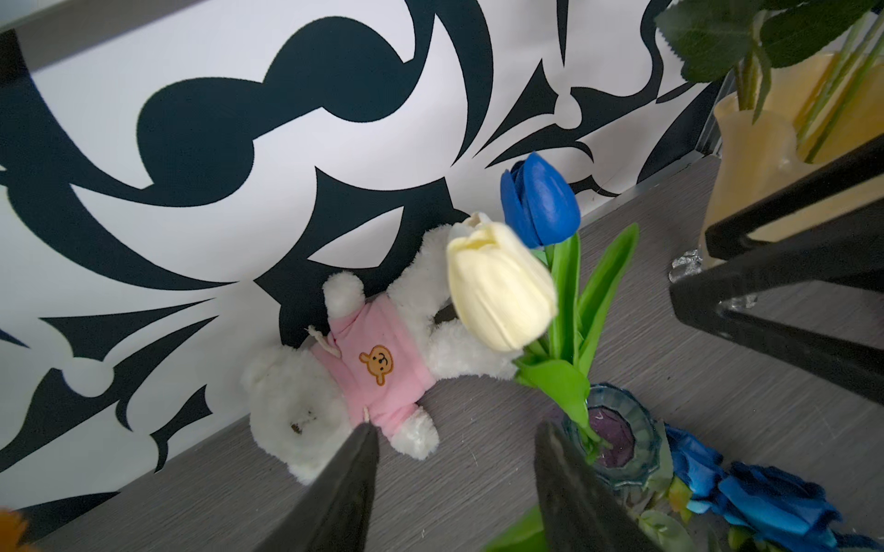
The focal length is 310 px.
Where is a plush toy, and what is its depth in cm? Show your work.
Position in the image: (348, 380)
Edge pixels: (323, 284), (423, 458)
Apparent span = sqrt((423 - 323)^2 + (458 - 284)^2) = 201 px
Actual span ≈ 21.0 cm
Depth = focal length * actual span / apparent span = 310 * 21.0 / 201 = 32.4 cm
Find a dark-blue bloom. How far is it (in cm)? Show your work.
Position in the image: (541, 211)
Edge pixels: (512, 169), (564, 240)
Apparent span = sqrt((564 - 512)^2 + (240 - 169)^2) = 88 px
Actual span ≈ 3.8 cm
Depth = focal length * actual span / apparent span = 310 * 3.8 / 88 = 13.4 cm
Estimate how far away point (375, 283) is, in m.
0.403
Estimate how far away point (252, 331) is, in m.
0.364
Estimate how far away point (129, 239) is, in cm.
25.3
